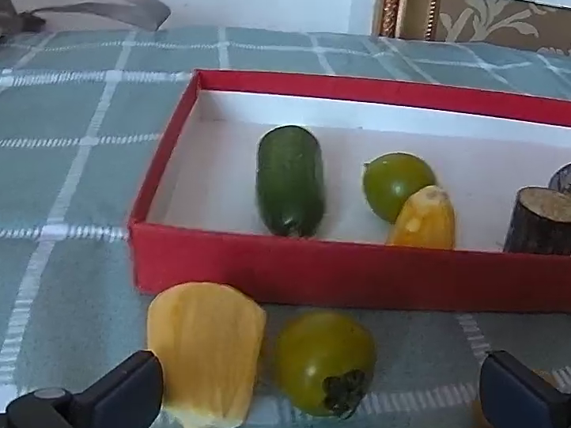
With an aperture of 2 cm, is the gripper wide enough for the green tomato at pixel [326, 362]?
(A) Yes (B) No

B

To put the green tomato at pixel [326, 362] at the green fruit at pixel [393, 183], which way in the frame must it move? Select up or down.
(A) down (B) up

B

camera frame: the location of the green fruit at pixel [393, 183] relative to the shallow red tray at pixel [409, 278], as left/right, up/down, forward/back distances?
(A) left 0 cm, up 4 cm, forward 5 cm (B) left 0 cm, down 4 cm, forward 5 cm

A

Looking at the green tomato at pixel [326, 362], would the green fruit at pixel [393, 183] have to come closer to the camera or go farther from it to end up there?
(A) farther (B) closer

B

